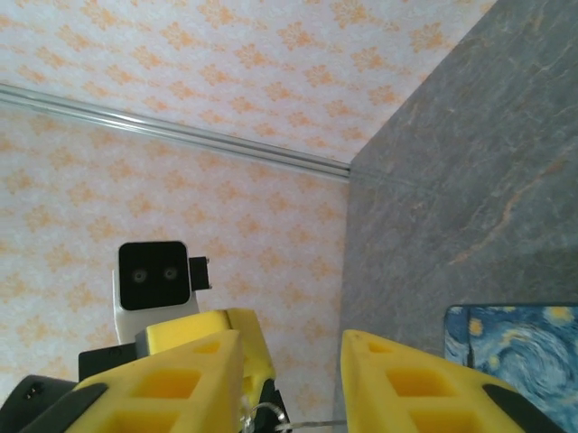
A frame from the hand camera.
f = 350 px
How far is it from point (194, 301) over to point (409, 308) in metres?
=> about 0.359 metres
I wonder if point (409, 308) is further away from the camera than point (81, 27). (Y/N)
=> N
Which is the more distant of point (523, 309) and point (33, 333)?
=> point (33, 333)
